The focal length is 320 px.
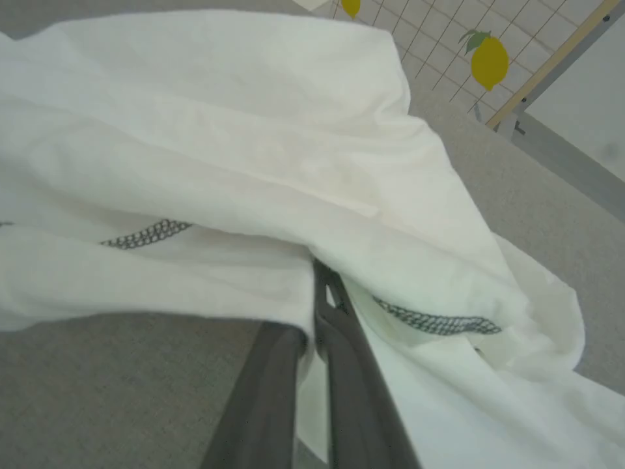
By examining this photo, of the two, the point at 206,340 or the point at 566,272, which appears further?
the point at 566,272

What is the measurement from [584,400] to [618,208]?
1004mm

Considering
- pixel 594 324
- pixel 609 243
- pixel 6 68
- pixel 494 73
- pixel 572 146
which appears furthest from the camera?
pixel 572 146

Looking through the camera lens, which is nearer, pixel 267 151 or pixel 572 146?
pixel 267 151

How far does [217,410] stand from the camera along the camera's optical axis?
0.452 feet

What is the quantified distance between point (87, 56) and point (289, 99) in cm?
11.9

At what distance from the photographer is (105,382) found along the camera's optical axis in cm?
13.1

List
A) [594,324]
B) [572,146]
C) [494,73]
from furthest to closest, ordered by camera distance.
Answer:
[572,146], [494,73], [594,324]

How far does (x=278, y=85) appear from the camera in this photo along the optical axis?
182mm

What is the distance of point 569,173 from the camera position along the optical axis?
890 mm

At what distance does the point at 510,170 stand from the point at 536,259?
3.18 inches

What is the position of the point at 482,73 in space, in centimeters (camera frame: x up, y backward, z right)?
(33.5, -67.2, 35.3)

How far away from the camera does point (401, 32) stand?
0.701 meters

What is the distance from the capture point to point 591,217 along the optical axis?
0.276 meters

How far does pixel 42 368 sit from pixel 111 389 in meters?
0.030

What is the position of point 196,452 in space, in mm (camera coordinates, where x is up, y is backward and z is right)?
(-91, -130, -48)

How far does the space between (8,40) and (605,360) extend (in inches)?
15.95

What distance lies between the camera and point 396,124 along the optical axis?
185 millimetres

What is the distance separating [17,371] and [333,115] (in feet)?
0.636

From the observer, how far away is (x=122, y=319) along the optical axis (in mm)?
141

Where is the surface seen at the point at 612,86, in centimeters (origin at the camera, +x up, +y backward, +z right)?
(32.7, -70.9, 66.5)

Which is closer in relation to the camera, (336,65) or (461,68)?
(336,65)

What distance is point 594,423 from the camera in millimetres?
166
